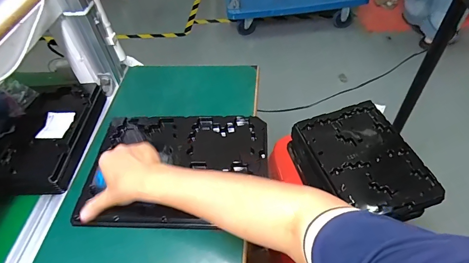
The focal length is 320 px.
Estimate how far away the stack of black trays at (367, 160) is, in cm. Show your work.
Opposite edges: (318, 115), (406, 220)
Actual size: about 32.4 cm
Size in the image = sqrt((406 - 318)^2 + (220 - 115)^2) = 137 px
Distance from the camera = focal length * actual size / size in the image = 320 * 32.4 / 137 = 75.7 cm
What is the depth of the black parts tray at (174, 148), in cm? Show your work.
Opposite edges: (88, 175), (268, 174)
Actual size: about 29.8 cm
Size in the image = sqrt((268 - 88)^2 + (175 - 174)^2) = 180 px
Distance from the camera = focal length * actual size / size in the image = 320 * 29.8 / 180 = 53.0 cm
